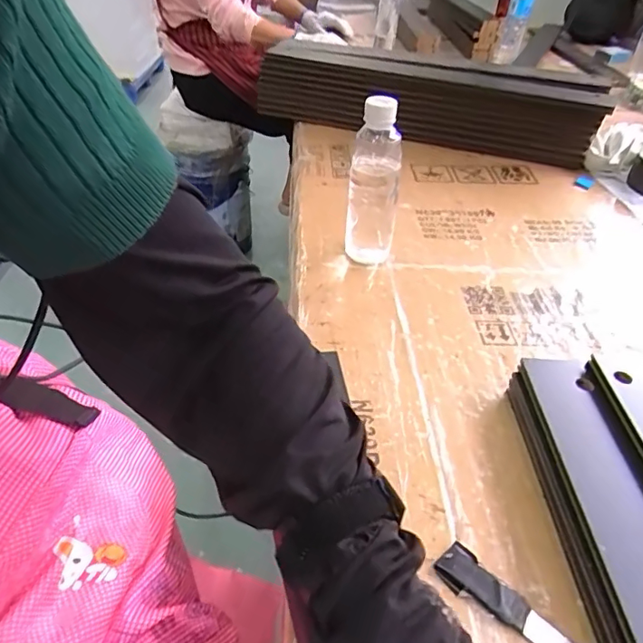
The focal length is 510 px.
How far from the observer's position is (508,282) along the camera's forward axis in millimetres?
589

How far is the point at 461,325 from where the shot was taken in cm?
53.5

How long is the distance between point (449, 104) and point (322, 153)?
21.1cm

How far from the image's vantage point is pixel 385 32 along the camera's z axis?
1064 mm

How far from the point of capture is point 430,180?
2.540 ft

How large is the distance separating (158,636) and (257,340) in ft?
0.80

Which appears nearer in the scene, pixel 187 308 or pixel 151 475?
pixel 187 308

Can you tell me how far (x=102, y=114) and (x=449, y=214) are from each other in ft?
1.86

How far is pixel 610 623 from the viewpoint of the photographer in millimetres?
311

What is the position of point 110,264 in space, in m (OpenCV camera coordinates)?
(-0.093, -0.025, 0.226)

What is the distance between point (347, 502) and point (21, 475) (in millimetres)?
235

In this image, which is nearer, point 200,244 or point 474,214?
point 200,244

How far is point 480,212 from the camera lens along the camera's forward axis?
2.294 ft

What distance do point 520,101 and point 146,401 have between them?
2.313 ft

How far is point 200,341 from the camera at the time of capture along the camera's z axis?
0.26 m

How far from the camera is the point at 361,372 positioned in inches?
19.10

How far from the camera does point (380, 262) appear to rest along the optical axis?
0.62m

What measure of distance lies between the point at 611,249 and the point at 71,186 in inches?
25.92

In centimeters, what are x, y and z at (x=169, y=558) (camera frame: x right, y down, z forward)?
(-12.0, 18.8, 40.7)

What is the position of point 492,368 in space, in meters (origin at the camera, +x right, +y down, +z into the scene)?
(0.164, 0.045, 0.494)

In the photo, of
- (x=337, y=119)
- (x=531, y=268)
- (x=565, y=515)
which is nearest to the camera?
(x=565, y=515)

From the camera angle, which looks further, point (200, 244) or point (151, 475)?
point (151, 475)

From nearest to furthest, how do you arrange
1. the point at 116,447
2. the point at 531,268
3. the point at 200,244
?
the point at 200,244, the point at 116,447, the point at 531,268
